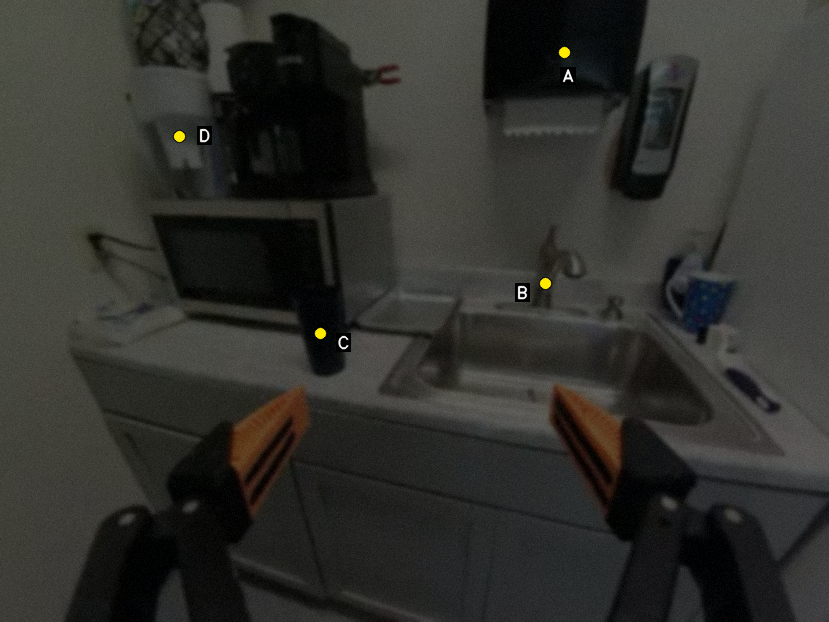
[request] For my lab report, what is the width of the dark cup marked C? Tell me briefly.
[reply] The real-world width of the dark cup marked C is close to 79 millimeters.
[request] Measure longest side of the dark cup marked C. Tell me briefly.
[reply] Taking its longest dimension, the dark cup marked C measures about 176 millimeters.
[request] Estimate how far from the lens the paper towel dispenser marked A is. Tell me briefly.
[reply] The paper towel dispenser marked A is at a depth of 588 millimeters.
